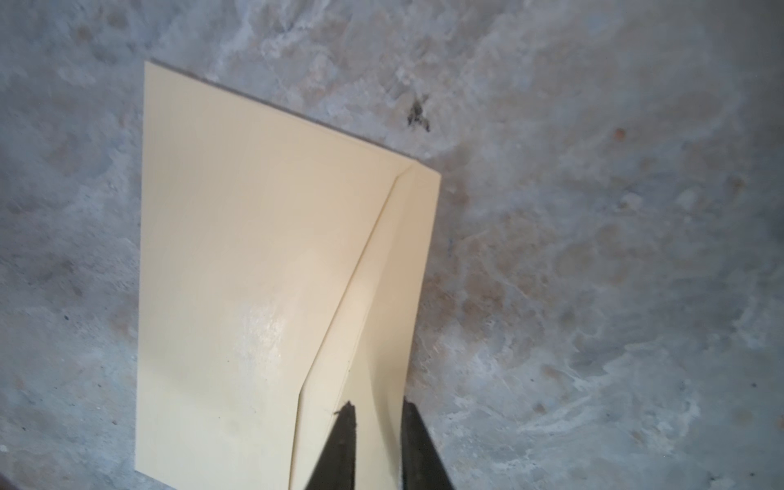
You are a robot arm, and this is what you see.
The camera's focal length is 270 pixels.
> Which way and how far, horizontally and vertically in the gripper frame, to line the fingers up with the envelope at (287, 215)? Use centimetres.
left: 3.6 centimetres; up: 5.3 centimetres
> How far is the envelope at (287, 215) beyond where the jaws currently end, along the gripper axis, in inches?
about 1.9 inches
